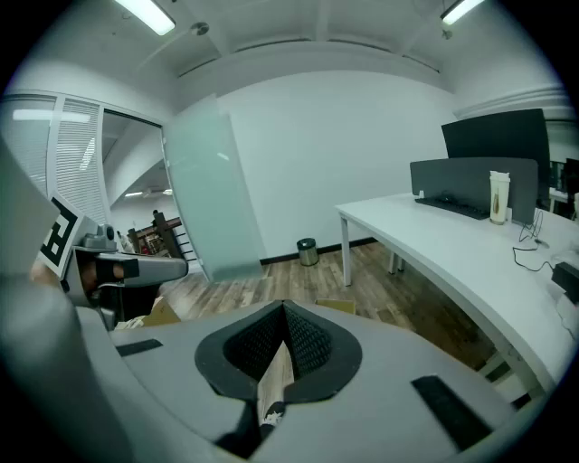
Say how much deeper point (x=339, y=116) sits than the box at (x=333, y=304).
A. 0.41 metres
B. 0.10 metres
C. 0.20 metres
A
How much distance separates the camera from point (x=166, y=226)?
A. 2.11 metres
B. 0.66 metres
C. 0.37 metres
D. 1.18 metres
A
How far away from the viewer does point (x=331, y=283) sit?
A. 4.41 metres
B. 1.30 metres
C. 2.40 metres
B
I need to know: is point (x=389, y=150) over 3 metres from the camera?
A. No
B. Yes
A
